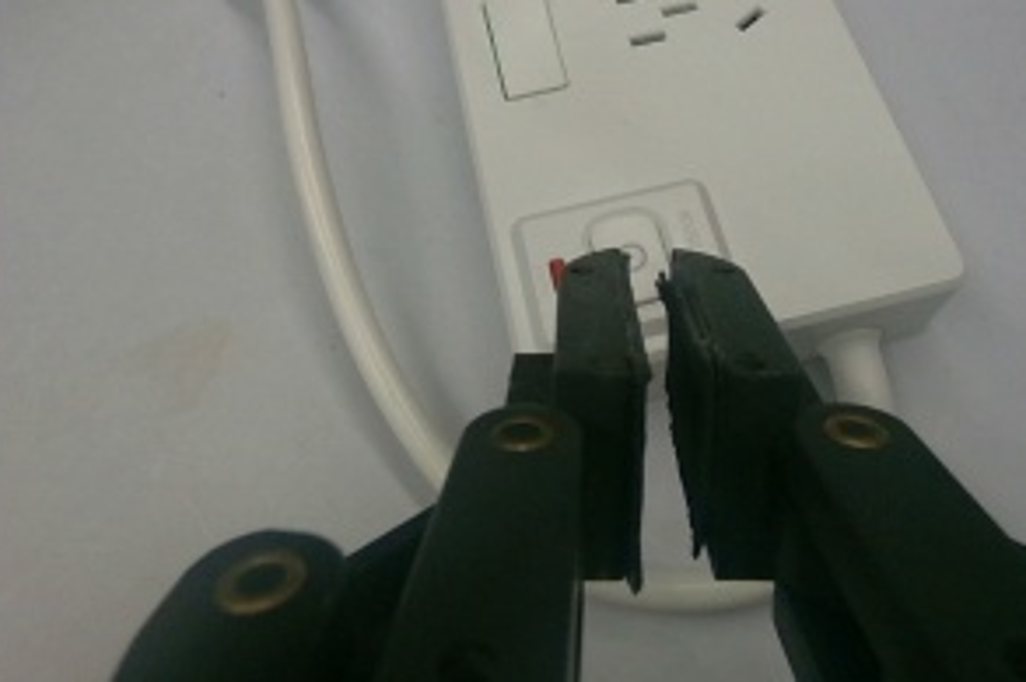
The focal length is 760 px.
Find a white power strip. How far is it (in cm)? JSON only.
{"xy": [681, 127], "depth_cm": 15.5}
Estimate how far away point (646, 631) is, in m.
0.137
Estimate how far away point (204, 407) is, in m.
0.160
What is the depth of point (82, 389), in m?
0.163
